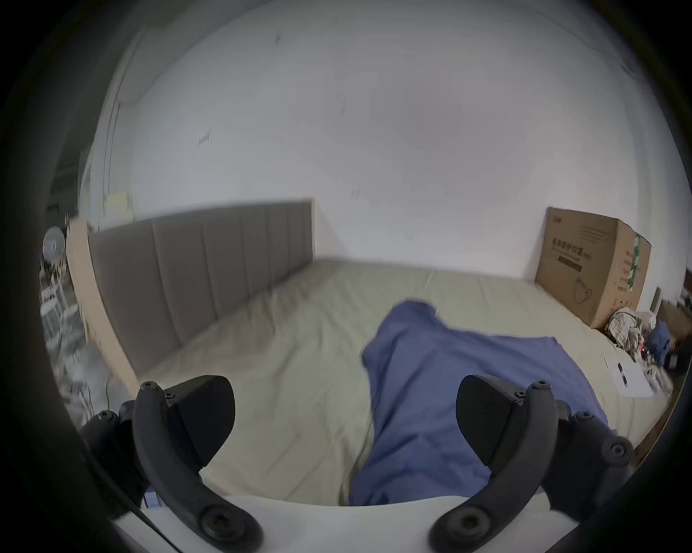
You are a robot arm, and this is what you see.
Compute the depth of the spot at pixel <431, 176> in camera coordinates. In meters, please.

0.988m

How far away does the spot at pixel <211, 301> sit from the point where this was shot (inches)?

21.3in

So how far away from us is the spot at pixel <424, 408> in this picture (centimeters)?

31.3cm

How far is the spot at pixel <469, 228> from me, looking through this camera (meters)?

1.019m

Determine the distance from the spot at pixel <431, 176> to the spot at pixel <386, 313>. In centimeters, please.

83.0cm

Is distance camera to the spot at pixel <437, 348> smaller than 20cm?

nope

